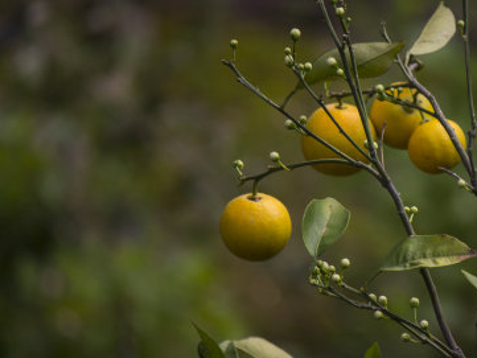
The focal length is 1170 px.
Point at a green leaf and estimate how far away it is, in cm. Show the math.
Location: (362, 60)
Edge pixels: (299, 83), (404, 44)
Apparent size = √((404 - 299)² + (83 - 44)²) = 112 px
True size ≈ 7.3 cm
Depth = focal length × true size / apparent size = 1170 × 7.3 / 112 = 76.3 cm
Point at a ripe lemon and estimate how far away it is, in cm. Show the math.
Location: (336, 138)
Edge pixels: (324, 173), (346, 103)
Apparent size = √((346 - 324)² + (173 - 103)²) = 73 px
True size ≈ 5.1 cm
Depth = focal length × true size / apparent size = 1170 × 5.1 / 73 = 81.7 cm
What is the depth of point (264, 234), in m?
0.786
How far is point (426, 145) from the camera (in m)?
0.804
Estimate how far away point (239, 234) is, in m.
0.785
